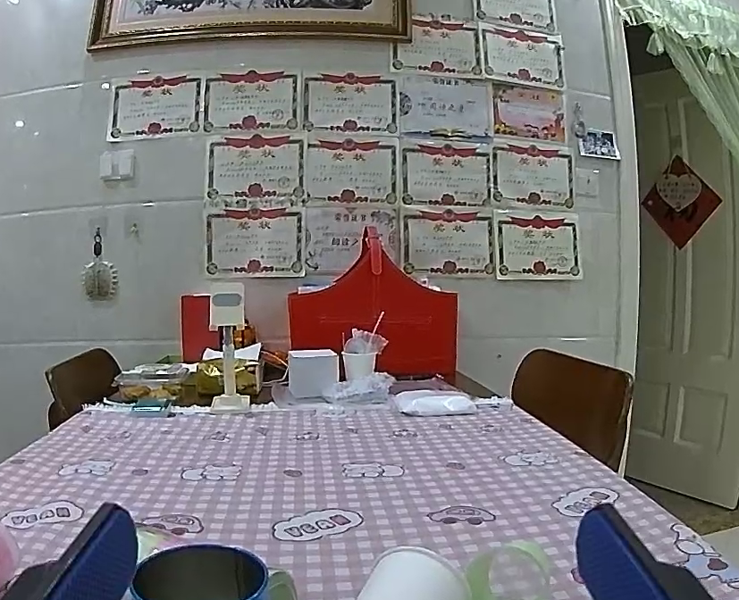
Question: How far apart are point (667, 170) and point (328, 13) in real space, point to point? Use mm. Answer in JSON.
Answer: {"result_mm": 1637}

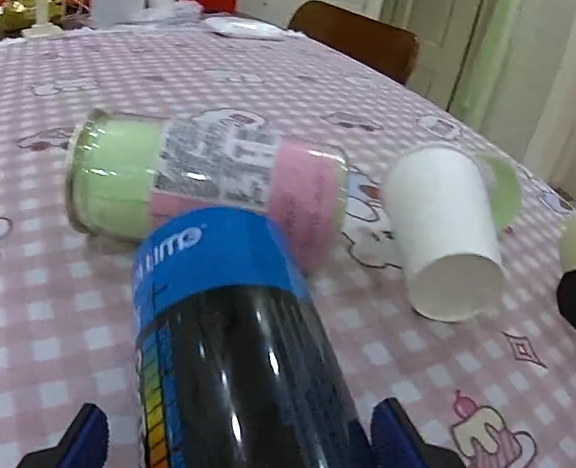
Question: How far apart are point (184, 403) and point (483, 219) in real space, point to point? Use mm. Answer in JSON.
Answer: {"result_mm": 182}

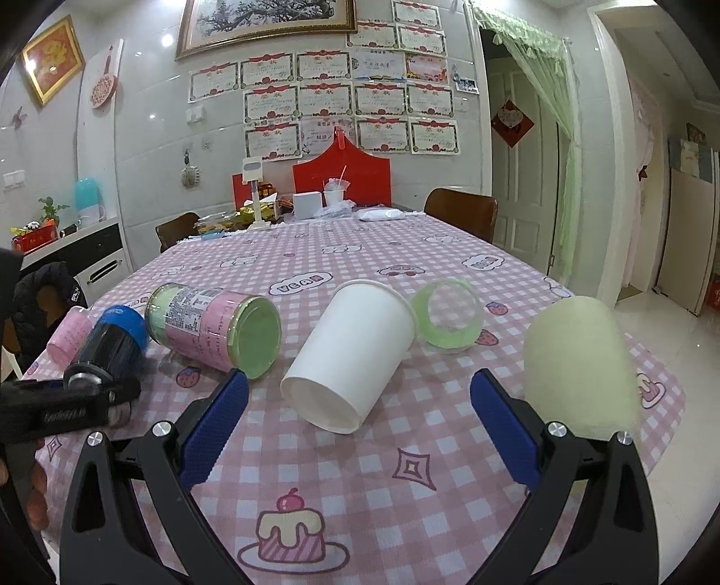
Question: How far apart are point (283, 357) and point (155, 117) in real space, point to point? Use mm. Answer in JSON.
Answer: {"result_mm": 1545}

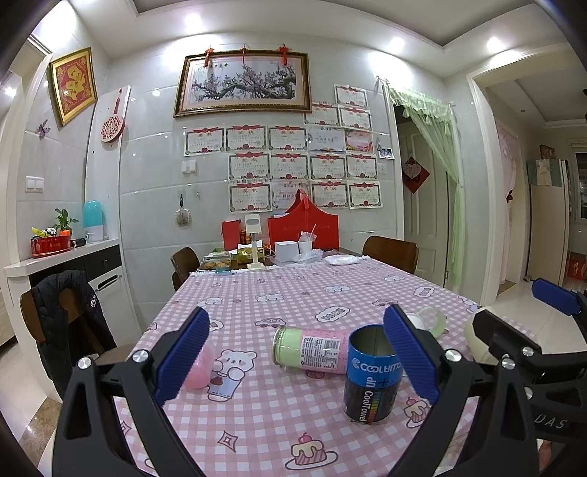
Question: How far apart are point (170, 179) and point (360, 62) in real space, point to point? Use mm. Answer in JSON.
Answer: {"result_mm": 1768}

